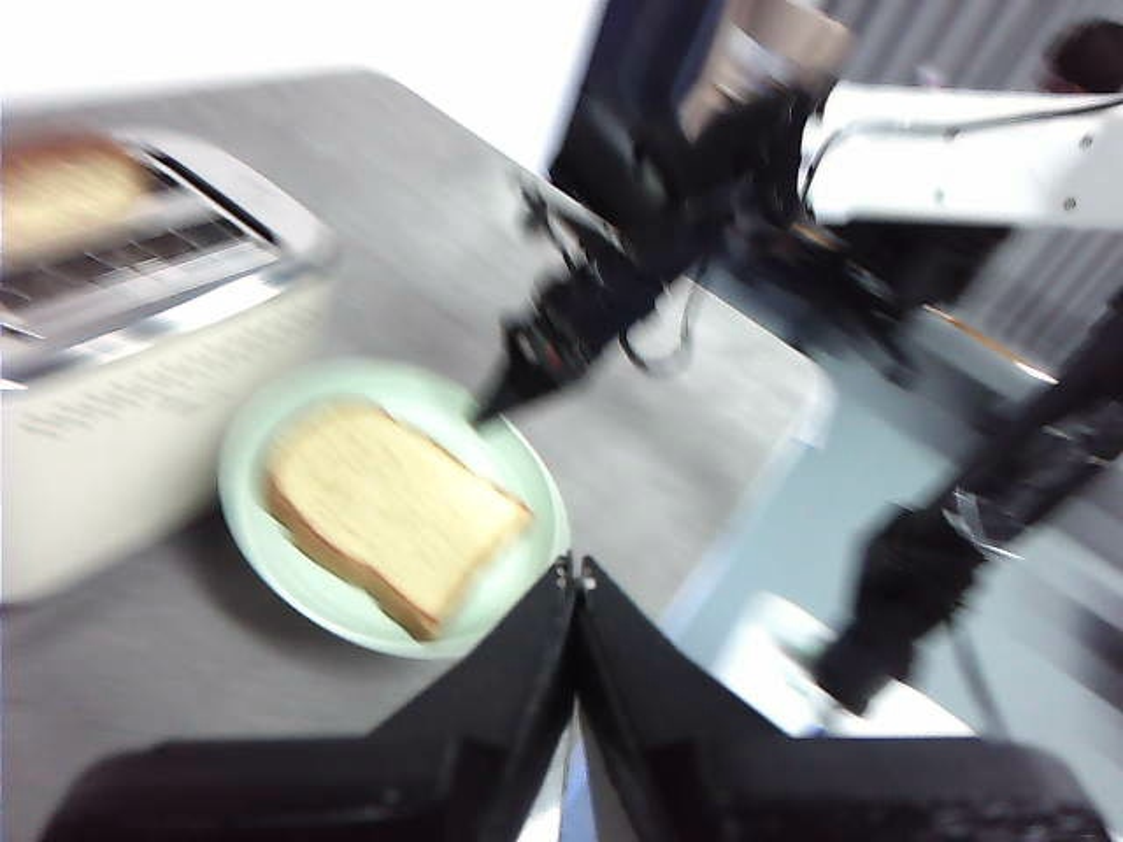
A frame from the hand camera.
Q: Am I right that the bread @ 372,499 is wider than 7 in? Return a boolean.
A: False
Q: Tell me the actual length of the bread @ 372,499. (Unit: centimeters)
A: 15.4
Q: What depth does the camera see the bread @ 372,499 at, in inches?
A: 20.3
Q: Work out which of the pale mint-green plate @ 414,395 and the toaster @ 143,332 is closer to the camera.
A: toaster
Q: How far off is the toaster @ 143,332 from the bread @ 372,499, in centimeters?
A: 18.1
